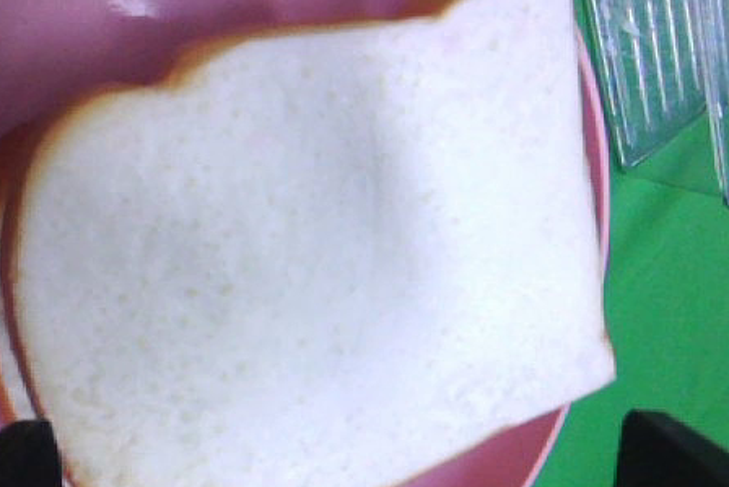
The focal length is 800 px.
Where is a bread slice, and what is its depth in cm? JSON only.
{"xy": [301, 267], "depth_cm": 15.5}
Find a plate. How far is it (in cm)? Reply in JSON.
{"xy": [56, 2], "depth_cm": 15.9}
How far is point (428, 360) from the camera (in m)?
0.17
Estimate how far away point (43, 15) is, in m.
0.16
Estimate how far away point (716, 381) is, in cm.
37.2
